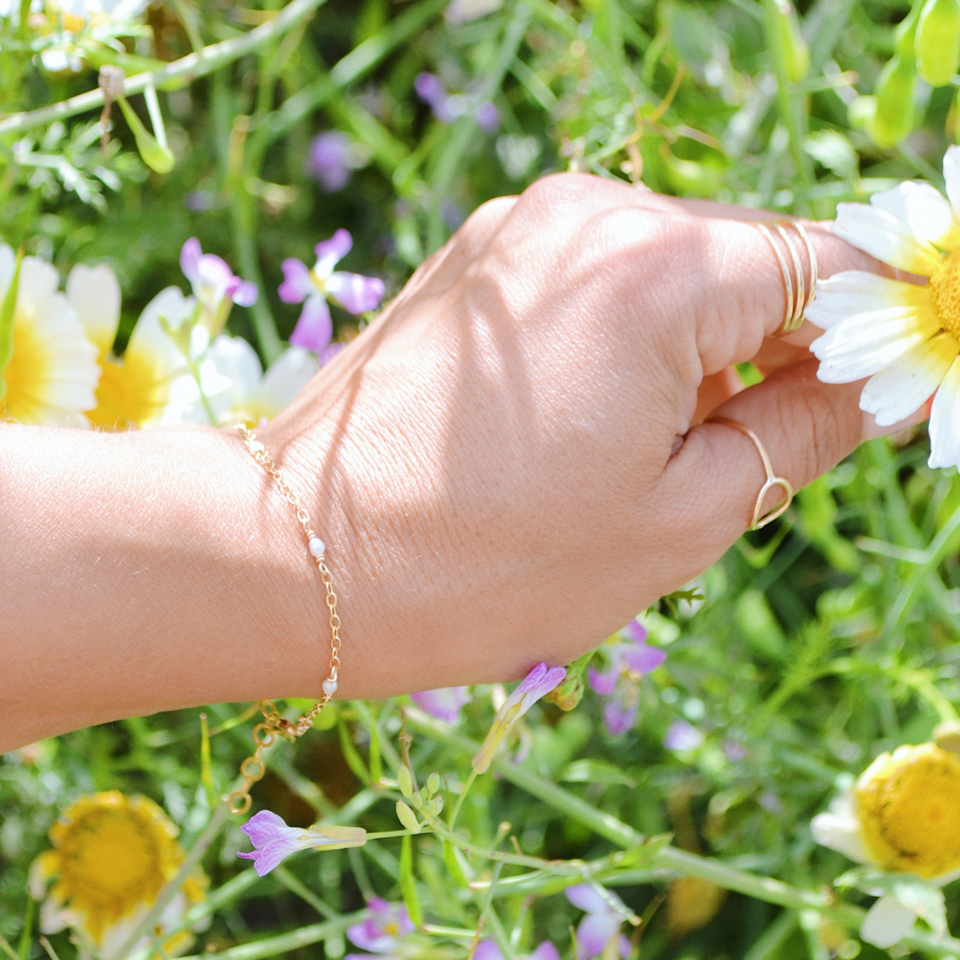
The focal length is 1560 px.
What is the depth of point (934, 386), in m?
0.283
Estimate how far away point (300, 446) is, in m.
0.299
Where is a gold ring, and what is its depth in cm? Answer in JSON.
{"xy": [795, 274], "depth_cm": 29.2}
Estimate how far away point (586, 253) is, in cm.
29.6
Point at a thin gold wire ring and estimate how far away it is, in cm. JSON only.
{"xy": [767, 483], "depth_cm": 29.7}
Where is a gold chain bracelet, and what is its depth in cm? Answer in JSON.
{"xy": [328, 685], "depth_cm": 29.3}
